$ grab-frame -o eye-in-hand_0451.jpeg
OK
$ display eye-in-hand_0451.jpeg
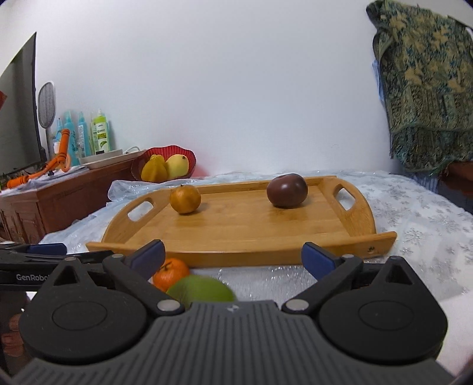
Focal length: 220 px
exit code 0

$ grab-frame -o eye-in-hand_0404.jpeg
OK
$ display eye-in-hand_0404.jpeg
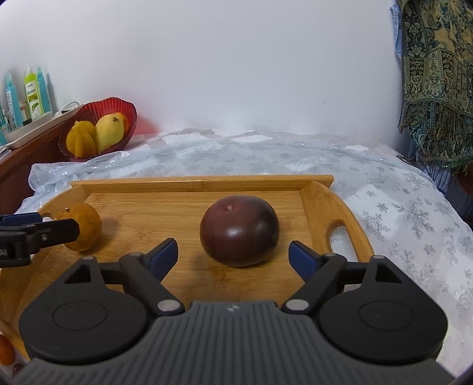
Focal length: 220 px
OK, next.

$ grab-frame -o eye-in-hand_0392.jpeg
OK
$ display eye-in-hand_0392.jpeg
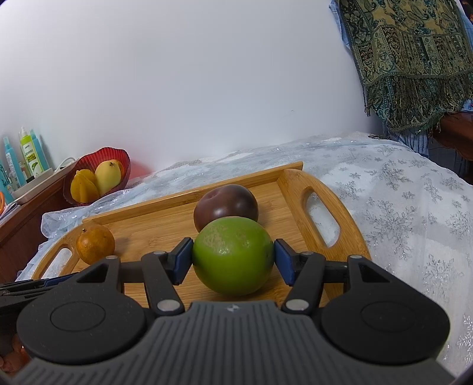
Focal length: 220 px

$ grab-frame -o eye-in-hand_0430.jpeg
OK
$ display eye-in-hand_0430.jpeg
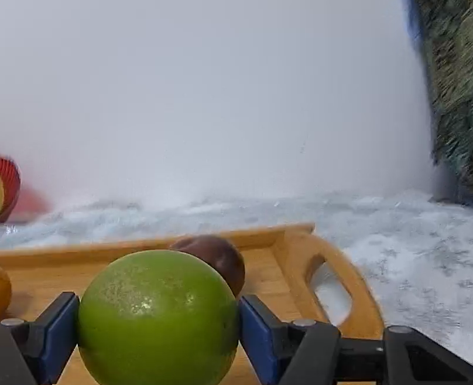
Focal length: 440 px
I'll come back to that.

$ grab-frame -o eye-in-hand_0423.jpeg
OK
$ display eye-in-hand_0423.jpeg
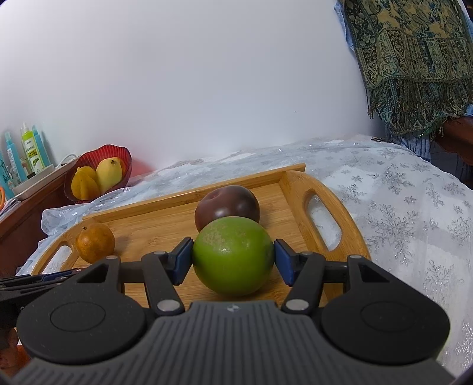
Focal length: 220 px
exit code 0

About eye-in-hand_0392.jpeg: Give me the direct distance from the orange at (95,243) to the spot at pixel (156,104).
48.4 cm
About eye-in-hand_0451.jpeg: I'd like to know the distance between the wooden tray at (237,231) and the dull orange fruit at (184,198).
10.9 cm
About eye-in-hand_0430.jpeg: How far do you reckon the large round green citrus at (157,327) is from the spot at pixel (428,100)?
73.6 cm
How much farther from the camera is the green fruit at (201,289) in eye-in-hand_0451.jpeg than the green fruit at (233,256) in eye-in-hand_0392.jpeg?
3.0 cm
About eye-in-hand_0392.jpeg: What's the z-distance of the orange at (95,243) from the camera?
21.3 cm
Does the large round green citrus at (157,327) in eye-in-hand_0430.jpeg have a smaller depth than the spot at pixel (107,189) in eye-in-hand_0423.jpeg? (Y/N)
Y
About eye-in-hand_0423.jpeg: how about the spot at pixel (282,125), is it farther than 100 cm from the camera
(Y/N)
N
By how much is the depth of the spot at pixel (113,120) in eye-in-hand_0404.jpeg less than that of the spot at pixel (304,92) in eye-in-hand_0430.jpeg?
30.1 cm
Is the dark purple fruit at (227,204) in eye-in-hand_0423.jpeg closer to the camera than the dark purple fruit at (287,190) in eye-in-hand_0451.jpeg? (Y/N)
Y
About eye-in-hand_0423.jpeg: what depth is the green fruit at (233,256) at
11.4 cm
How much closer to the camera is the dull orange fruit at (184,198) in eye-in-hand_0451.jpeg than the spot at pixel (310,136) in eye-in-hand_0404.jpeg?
14.6 cm
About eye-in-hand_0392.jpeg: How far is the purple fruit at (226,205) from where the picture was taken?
19.9 cm
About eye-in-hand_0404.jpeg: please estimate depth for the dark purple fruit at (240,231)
15.8 cm
